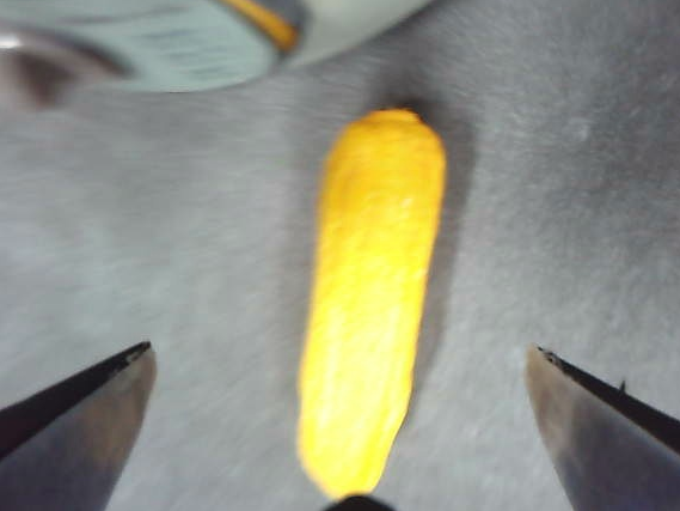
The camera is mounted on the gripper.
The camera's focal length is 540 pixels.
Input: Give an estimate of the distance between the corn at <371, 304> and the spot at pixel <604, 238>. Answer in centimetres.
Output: Roughly 9 centimetres.
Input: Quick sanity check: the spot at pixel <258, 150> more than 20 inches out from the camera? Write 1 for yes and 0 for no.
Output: 0
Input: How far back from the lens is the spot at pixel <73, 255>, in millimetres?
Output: 237 millimetres, roughly.
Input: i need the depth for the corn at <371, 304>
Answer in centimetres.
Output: The corn at <371, 304> sits about 17 centimetres away.
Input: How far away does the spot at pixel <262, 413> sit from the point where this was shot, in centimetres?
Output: I'd estimate 23 centimetres.
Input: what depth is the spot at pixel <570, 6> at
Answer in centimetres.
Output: Around 19 centimetres.
